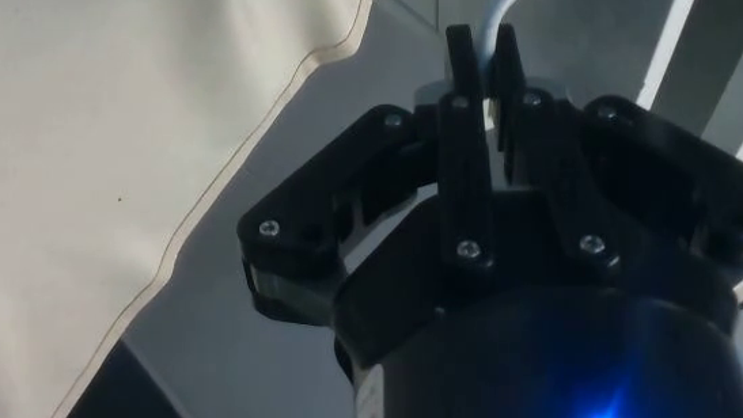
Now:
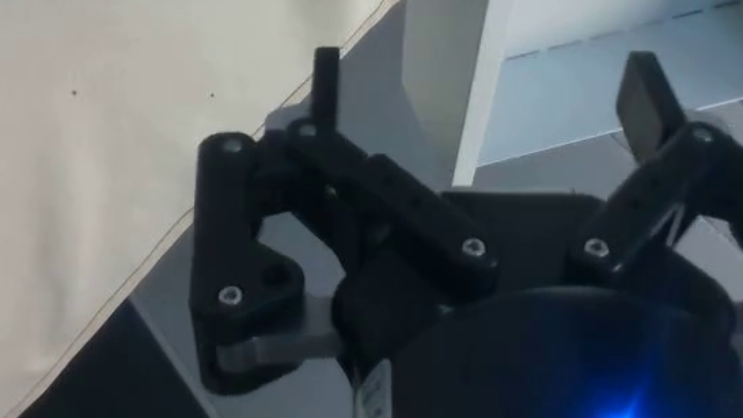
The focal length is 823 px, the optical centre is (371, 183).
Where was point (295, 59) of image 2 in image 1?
[207, 148]
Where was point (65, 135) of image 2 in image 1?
out of view
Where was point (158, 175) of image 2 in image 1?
[81, 284]
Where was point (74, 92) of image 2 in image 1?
out of view
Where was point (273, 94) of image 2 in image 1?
[192, 184]
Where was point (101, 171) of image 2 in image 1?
[12, 295]
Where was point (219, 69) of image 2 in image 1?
[121, 176]
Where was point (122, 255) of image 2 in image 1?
[63, 363]
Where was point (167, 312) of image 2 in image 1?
[174, 364]
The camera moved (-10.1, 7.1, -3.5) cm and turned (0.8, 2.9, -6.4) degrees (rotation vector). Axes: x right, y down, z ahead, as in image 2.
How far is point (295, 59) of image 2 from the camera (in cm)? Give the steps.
Match in image 1: (207, 148)
Lens distortion: small
With the camera's turn undone = (207, 148) rotated by (-0.8, -2.9, 6.4) degrees = (168, 139)
Parallax in x = 168 − 295 = -127 px
Pixels from centre = 168 − 371 = -203 px
Depth = (focal length × move right − pixels from centre × move ahead) / parallax = (823 × (-10.1) − (-203) × (-3.5)) / (-127) = (-8312.3 − 710.5) / (-127) = -9022.8 / (-127) = 71.0 cm
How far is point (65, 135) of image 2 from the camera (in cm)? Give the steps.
Match in image 1: out of view, so can't triangulate
Estimated depth ≈ 59.9 cm
